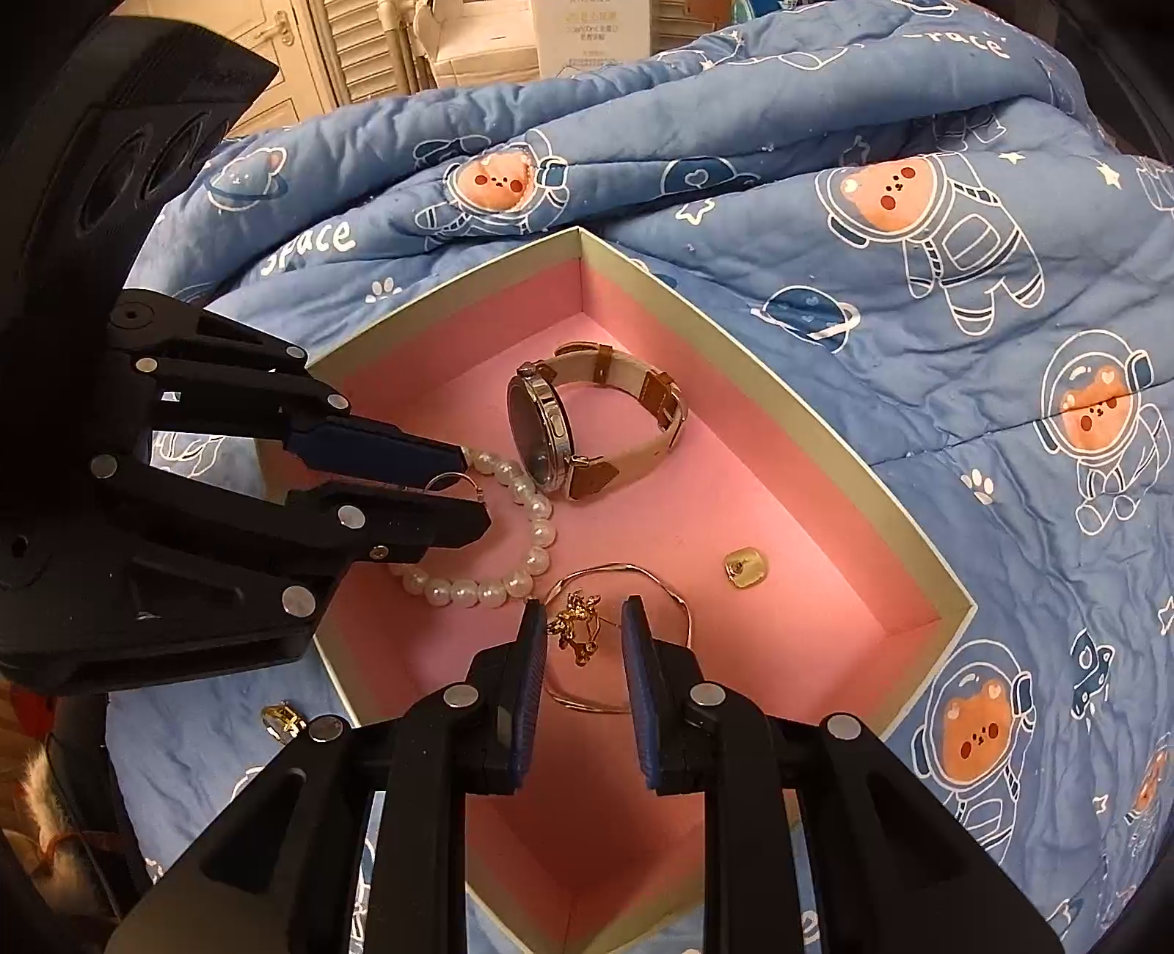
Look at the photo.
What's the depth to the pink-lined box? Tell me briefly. Estimated at 107 mm.
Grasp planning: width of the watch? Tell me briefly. About 62 mm, judging by the image.
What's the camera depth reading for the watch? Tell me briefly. Around 134 mm.
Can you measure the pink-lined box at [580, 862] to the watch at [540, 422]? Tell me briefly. Around 141 mm, point to point.
